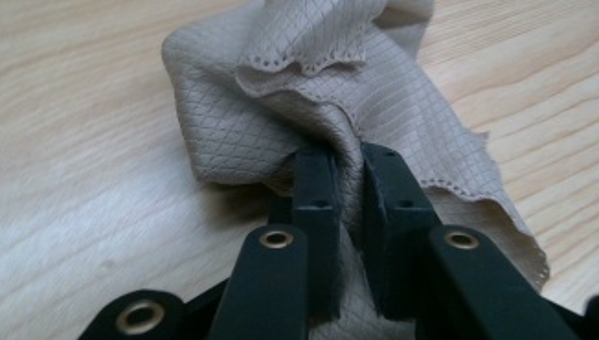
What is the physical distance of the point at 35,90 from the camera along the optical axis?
12.0 centimetres

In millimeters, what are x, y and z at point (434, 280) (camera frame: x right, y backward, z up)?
(23, -68, -19)

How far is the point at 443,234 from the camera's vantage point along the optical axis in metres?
0.07

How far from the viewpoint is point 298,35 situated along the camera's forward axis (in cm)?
8.5

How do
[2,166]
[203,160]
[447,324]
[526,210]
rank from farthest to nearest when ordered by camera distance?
[526,210], [2,166], [203,160], [447,324]

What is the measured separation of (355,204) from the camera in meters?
0.09

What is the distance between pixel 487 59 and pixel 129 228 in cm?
14.7

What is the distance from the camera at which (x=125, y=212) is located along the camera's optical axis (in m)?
0.11

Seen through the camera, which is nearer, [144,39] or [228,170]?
[228,170]

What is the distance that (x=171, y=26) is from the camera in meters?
0.14

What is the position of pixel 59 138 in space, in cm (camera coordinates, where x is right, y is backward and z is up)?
(-6.9, -11.5, 0.9)

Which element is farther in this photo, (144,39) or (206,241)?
(144,39)

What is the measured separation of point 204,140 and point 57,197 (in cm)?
5.1

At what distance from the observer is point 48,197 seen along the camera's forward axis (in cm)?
10.8

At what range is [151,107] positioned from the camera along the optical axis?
12.4cm

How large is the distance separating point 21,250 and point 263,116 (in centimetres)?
7.1

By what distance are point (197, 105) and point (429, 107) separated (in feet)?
0.20
